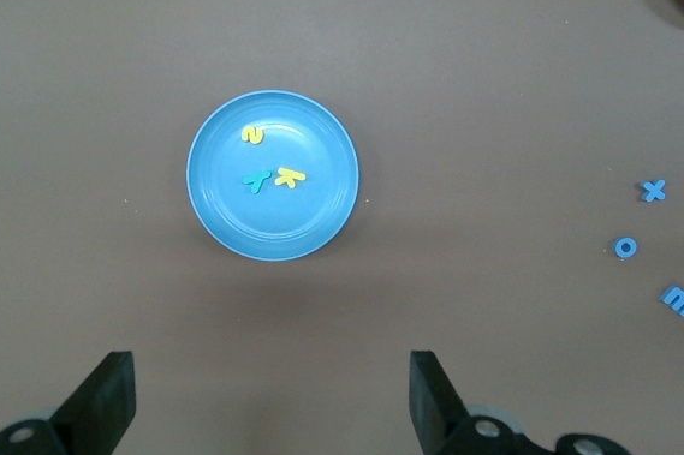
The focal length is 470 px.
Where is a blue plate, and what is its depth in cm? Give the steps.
Position in the image: (216, 217)
Endpoints: (185, 175), (360, 175)
Span in the image = 360 − 185 = 175 px
True span ≈ 20.0 cm
Depth = focal length × true span / span in the image = 470 × 20.0 / 175 = 53.7 cm
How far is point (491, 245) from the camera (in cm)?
56.2
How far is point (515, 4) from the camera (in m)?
0.527
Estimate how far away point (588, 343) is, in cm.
57.4
